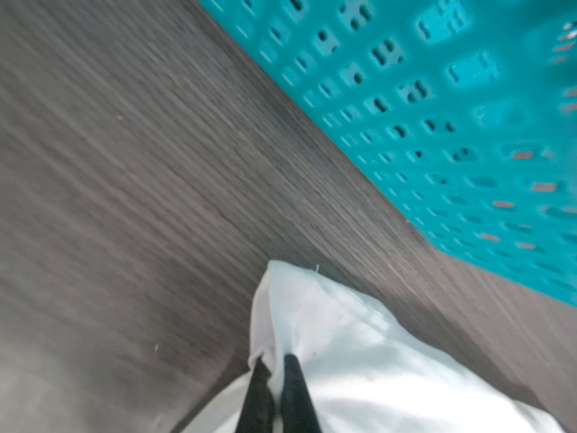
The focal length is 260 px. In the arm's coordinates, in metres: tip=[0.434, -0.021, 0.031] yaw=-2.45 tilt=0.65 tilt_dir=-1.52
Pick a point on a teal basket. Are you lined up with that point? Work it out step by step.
Teal basket: pixel (473, 101)
Going straight down, the gripper lands at: (253, 357)
Gap right in the picture: about 0.026 m
Gap up in the picture: about 0.076 m
Picture right, in the arm's axes = (cos(yaw), sin(yaw)) = (cos(-2.45), sin(-2.45)) = (-0.770, -0.638)
Picture up, in the arm's axes = (-sin(yaw), cos(yaw)) = (0.638, -0.770)
Move = gap right * picture right + gap up * picture up = 0.026 * (-0.770, -0.638) + 0.076 * (0.638, -0.770) = (0.028, -0.075) m
Goal = tip + move = (0.434, -0.021) + (0.028, -0.075) = (0.462, -0.096) m
Distance to move = sqrt(0.028^2 + (-0.075)^2) = 0.080 m
Lined up (within 0.02 m)? 0.080 >= 0.02, so no
